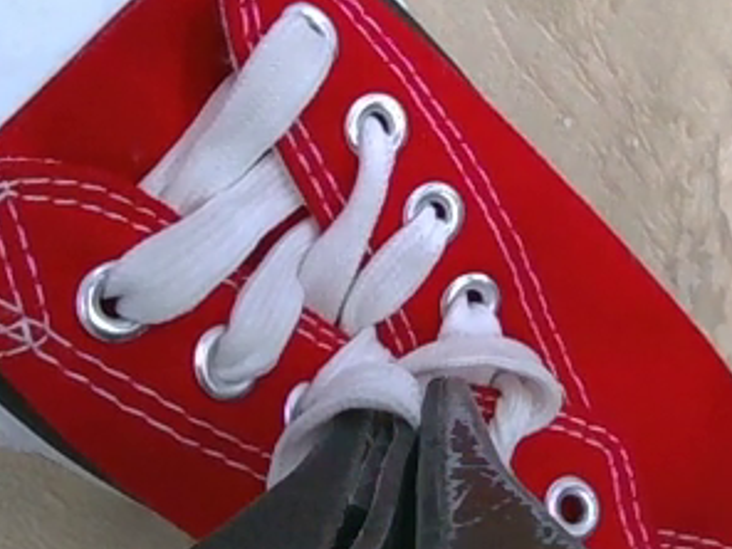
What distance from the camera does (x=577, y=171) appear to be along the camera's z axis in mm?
222

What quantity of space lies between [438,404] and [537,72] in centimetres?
11.2

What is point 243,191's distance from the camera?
0.461ft

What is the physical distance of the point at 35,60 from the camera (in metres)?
0.13

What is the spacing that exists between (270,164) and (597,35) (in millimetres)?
114

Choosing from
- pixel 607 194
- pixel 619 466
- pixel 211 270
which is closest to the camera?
pixel 211 270

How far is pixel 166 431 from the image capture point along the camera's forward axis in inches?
5.22

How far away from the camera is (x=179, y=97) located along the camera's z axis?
0.456 feet

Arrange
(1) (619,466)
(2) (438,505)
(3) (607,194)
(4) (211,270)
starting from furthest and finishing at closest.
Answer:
(3) (607,194) → (1) (619,466) → (4) (211,270) → (2) (438,505)

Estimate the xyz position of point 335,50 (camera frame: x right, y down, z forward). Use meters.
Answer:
(-0.004, -0.031, 0.148)

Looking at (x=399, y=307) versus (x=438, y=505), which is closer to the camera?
(x=438, y=505)

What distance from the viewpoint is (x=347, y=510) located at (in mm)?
95

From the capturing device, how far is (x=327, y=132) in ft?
0.48

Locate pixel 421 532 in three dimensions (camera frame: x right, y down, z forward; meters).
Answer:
(0.005, 0.022, 0.091)

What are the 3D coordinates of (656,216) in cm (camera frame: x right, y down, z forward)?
(6.5, -1.3, 23.2)

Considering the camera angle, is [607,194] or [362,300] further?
[607,194]

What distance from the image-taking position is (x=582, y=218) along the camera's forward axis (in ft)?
0.55

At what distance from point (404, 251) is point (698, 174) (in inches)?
4.50

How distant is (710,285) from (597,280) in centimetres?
8.2

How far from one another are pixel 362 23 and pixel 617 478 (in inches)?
3.16

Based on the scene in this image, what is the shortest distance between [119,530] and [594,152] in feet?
0.40

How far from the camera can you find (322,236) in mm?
147

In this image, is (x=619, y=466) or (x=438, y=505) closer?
(x=438, y=505)
